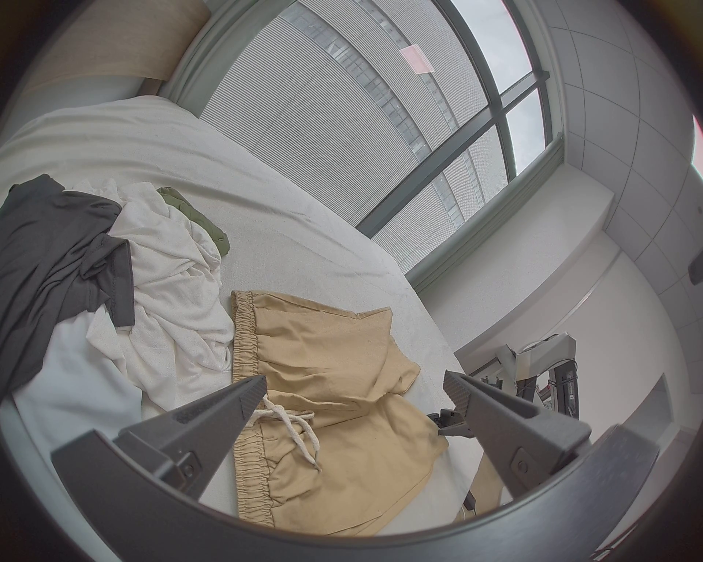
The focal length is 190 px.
What's the depth to the surface at column 367, row 290?
=> approximately 0.662 m
What's the depth to the surface at column 400, row 407?
=> approximately 0.326 m
What's the depth to the surface at column 182, row 229?
=> approximately 0.192 m
What's the depth to the surface at column 409, row 264?
=> approximately 1.918 m
What's the depth to the surface at column 410, row 161?
=> approximately 1.249 m
What's the depth to the surface at column 413, row 304?
=> approximately 1.064 m
how far away is the surface at column 382, row 350 from the camera in this shot
=> approximately 0.355 m
